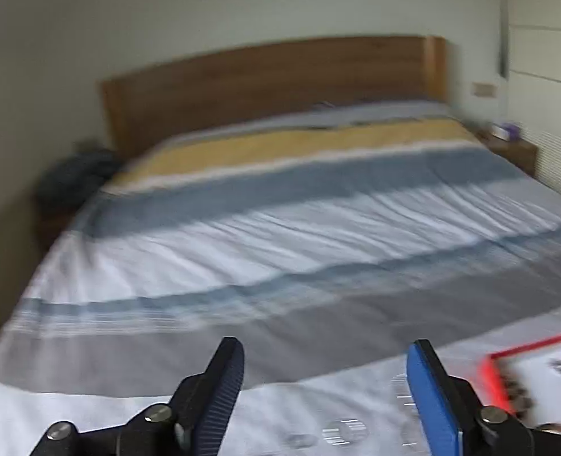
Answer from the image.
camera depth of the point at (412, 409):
0.39 m.
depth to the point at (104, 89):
1.58 m.
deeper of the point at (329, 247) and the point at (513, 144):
The point at (513, 144).
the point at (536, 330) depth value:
0.45 m.
